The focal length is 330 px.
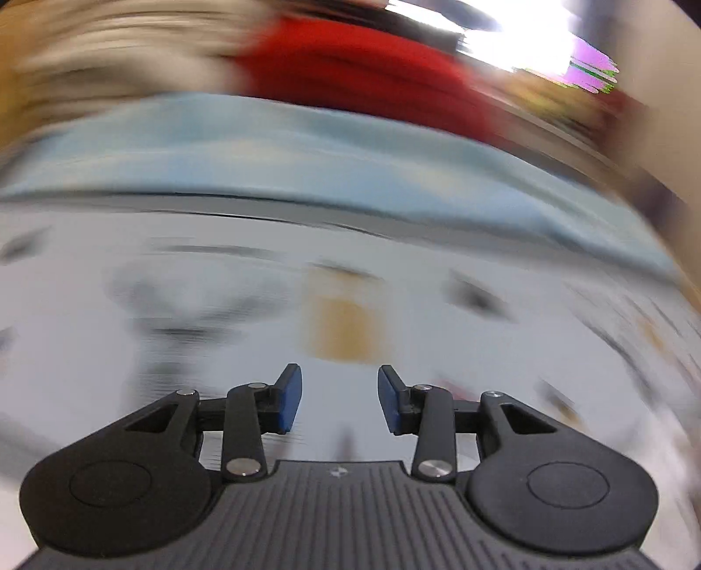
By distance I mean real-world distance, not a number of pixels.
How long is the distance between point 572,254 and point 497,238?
0.194 m

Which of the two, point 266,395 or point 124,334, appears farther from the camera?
point 124,334

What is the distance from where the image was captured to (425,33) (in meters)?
0.519

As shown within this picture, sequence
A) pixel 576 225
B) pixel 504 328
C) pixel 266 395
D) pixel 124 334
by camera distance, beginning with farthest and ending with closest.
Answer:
pixel 576 225, pixel 504 328, pixel 124 334, pixel 266 395

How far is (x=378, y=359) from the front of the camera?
291 millimetres

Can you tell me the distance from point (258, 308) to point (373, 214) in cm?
22.3

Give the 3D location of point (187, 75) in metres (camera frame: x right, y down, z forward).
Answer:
(-0.280, -0.395, 0.448)

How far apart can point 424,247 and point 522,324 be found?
0.161 metres

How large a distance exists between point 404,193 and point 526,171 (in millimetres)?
350

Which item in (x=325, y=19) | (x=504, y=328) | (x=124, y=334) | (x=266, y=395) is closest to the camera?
(x=266, y=395)

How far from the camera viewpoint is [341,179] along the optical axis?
45.8 cm

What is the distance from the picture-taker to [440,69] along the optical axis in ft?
1.549

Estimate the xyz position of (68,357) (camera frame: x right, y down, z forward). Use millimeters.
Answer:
(-250, 58, 217)

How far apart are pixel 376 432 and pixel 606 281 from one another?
1.800ft

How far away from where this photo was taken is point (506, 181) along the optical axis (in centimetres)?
56.9

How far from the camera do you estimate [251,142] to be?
46.8 centimetres

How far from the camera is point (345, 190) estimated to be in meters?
0.448

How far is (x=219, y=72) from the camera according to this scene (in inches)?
18.84

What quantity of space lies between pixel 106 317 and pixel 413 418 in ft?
0.972

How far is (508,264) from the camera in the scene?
436 millimetres

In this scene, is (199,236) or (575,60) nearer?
(199,236)

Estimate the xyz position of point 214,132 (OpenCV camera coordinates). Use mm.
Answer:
(-210, -265, 465)

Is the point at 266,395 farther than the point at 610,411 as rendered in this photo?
No
